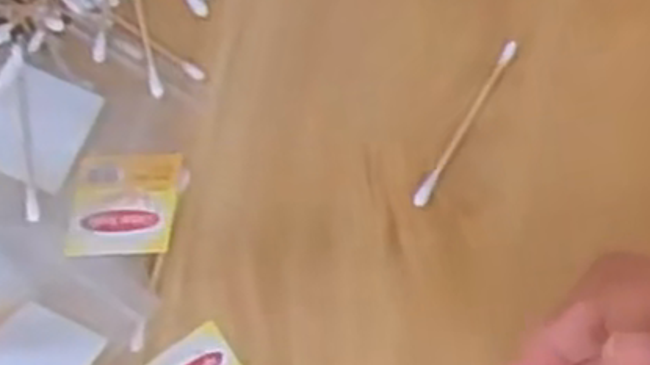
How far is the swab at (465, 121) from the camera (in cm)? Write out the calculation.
Endpoints: (517, 41), (416, 207)
True size ≈ 7.2 cm
Size in the image = sqrt((517 - 416)^2 + (207 - 41)^2) = 194 px
Focal length ≈ 1110 px
Depth = focal length * true size / size in the image = 1110 * 7.2 / 194 = 41.2 cm
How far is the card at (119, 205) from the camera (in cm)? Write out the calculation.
Endpoints: (70, 203), (179, 203)
True size ≈ 4.1 cm
Size in the image = 179 - 70 = 109 px
Depth = focal length * true size / size in the image = 1110 * 4.1 / 109 = 41.8 cm
